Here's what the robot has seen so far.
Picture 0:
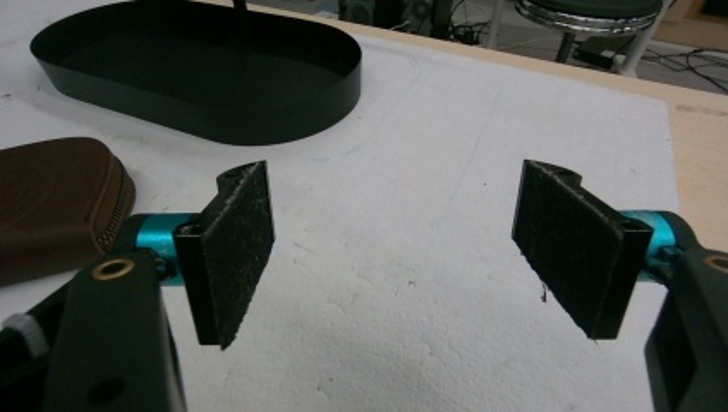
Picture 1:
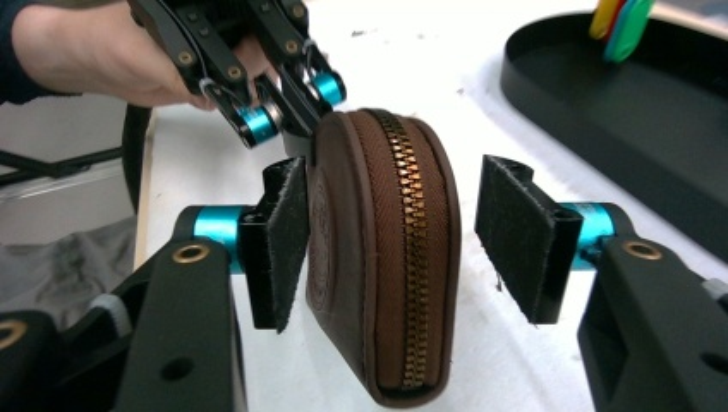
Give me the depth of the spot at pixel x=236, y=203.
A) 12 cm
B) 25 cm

B)

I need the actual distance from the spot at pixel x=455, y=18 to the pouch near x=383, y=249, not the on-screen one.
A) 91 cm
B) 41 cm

B)

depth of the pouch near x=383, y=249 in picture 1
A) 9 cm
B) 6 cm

A)

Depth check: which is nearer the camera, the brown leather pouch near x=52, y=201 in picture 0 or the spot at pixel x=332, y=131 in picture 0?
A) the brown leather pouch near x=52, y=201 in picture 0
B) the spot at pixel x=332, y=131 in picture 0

A)

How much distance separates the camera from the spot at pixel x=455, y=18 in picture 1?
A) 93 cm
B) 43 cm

B)

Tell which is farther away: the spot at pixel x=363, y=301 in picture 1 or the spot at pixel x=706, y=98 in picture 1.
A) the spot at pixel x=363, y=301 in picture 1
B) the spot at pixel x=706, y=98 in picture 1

B)

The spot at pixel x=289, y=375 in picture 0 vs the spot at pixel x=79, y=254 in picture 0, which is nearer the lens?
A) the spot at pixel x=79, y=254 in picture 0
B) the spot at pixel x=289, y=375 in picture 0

B)

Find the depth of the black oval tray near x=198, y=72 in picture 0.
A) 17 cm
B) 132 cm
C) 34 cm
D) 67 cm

C)

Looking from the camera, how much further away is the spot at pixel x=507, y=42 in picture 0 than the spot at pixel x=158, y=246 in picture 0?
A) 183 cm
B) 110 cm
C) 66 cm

A)

